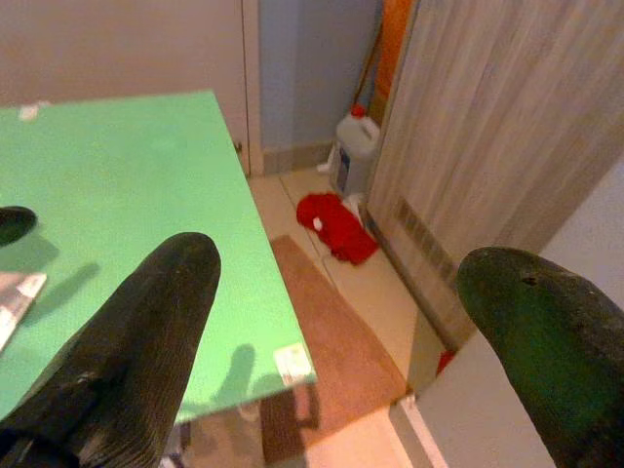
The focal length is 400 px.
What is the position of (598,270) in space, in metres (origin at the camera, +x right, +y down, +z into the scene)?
(0.279, 0.038, 0.379)

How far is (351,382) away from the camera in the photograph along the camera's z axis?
2.856ft

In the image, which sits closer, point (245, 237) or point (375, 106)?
point (245, 237)

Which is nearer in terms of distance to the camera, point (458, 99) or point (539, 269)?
point (539, 269)

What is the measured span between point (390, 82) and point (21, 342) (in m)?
0.937

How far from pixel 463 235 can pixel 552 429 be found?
725mm

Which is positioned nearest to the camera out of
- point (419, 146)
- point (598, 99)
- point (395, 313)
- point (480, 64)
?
point (598, 99)

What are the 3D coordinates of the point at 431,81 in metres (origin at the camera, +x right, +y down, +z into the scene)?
(0.228, -0.282, 0.735)

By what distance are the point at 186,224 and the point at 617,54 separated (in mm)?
519

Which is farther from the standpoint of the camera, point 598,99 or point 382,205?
point 382,205

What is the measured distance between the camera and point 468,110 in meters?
0.667

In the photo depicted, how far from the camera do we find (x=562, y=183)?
0.546 meters

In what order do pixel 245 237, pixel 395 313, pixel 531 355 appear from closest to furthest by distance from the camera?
1. pixel 531 355
2. pixel 245 237
3. pixel 395 313

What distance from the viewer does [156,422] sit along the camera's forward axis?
0.067 meters

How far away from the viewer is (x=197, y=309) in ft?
0.283

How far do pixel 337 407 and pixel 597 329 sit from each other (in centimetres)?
85.5

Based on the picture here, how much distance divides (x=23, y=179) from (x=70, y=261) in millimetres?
145

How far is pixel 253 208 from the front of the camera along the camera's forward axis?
41.0 centimetres

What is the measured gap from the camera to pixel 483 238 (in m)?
0.706

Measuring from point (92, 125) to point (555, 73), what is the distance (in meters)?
0.610

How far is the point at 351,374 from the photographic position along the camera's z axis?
0.880 m

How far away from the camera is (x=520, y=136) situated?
0.587 m

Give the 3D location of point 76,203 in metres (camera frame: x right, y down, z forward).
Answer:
(-0.235, -0.028, 0.395)
